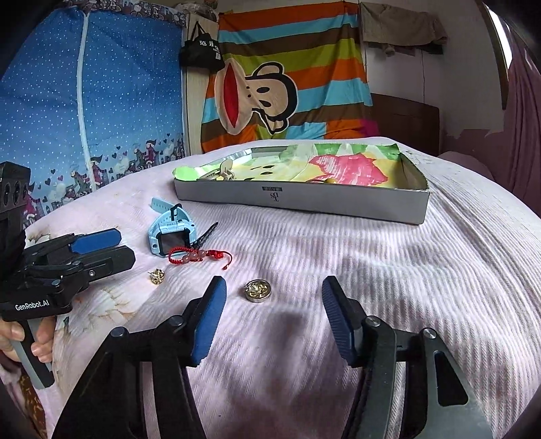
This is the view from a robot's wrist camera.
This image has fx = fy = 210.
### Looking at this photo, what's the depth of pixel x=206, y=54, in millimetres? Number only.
1002

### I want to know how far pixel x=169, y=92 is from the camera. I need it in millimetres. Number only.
980

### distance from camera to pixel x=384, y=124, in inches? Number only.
52.1

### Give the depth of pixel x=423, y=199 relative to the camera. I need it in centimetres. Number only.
15.4

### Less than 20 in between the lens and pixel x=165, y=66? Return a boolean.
False

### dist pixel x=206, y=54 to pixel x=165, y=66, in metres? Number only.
0.314

